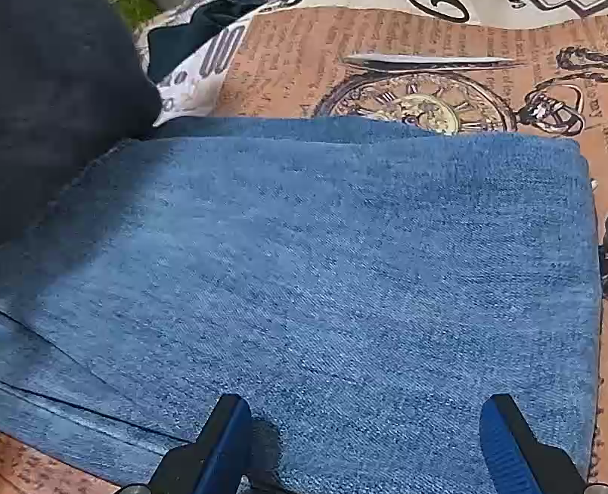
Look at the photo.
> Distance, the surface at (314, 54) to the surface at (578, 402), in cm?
30.3 cm
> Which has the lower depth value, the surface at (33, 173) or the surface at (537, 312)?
the surface at (537, 312)
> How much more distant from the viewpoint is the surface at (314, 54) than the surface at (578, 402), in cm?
22.6 cm
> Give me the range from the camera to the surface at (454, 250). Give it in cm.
16.5 cm
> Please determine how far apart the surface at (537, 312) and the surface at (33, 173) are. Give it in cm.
25.0 cm
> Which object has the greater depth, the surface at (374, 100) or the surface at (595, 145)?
the surface at (374, 100)
